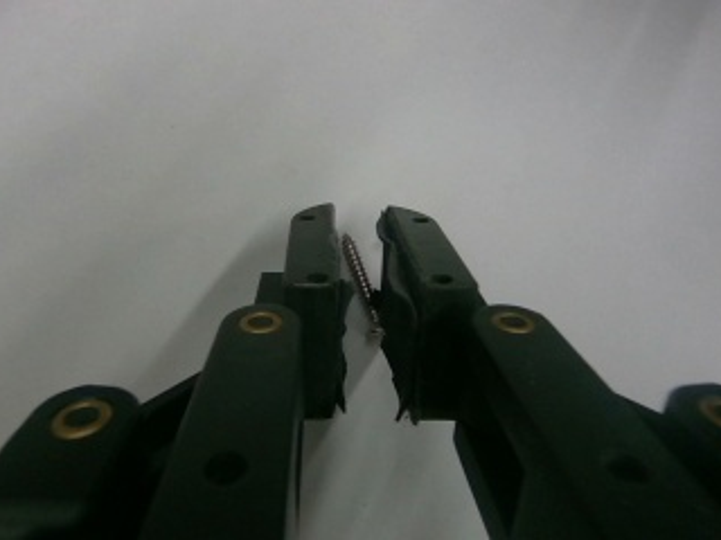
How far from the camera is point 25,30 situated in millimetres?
110

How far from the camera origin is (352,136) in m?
0.13

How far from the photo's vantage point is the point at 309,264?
0.274ft

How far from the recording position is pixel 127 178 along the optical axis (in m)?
0.11

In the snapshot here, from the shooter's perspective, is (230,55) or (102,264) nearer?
(102,264)

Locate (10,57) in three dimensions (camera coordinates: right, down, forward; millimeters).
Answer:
(-81, -49, 107)

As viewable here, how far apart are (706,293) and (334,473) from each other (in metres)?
0.12

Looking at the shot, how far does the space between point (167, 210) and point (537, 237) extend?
0.312 feet

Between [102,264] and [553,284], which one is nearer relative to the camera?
[102,264]

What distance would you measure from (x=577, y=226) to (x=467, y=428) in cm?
8.4

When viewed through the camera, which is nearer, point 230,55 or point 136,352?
point 136,352

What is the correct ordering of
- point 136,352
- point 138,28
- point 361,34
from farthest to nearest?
point 361,34
point 138,28
point 136,352

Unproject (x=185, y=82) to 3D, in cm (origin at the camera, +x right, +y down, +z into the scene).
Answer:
(-4.4, -4.7, 11.9)

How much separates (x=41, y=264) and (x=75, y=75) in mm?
47

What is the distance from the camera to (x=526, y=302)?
12.8 centimetres

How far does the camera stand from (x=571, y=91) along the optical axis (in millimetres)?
156

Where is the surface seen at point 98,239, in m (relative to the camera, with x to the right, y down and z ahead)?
(-0.057, -0.007, 0.102)

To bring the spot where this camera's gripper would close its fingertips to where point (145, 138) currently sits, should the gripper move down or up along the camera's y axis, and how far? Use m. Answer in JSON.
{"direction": "up", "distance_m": 0.026}

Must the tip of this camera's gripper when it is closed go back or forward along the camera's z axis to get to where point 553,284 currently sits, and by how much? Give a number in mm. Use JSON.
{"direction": "forward", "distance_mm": 24}

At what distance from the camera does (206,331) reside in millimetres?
103

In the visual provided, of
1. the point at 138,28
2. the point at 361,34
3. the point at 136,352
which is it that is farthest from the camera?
the point at 361,34

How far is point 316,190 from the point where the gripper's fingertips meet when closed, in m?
0.02

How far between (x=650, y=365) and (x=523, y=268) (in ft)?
0.14

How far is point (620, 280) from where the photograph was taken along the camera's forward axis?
139 millimetres

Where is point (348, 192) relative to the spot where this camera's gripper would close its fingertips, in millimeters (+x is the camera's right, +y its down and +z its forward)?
(0, -15, 15)

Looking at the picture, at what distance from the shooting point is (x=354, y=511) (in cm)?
10.1

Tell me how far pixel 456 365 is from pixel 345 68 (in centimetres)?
9.1
